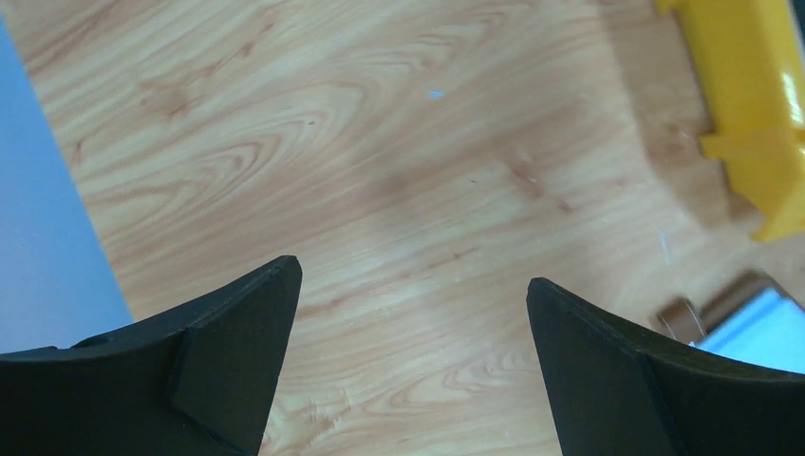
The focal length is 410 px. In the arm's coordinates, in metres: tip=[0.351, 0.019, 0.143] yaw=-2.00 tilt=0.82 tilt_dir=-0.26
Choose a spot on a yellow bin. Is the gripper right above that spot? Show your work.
Yellow bin: pixel (741, 32)
Spot straight below the gripper: (444, 247)
Error right in the image ≈ 0.138 m
Error up in the image ≈ 0.108 m
Image right, in the arm's axes = (cos(yaw), sin(yaw)) = (cos(-2.00), sin(-2.00)) = (-0.416, -0.909)
Image up, in the arm's axes = (-sin(yaw), cos(yaw)) = (0.909, -0.416)
Move = error right · image right + error up · image up = 0.138 · (-0.416, -0.909) + 0.108 · (0.909, -0.416) = (0.041, -0.170) m
Target = tip + move = (0.351, 0.019) + (0.041, -0.170) = (0.392, -0.151) m
Length of the move = √(0.041² + (-0.170)²) = 0.175 m
Lined up (within 0.02 m)? 0.175 ≥ 0.02, so no
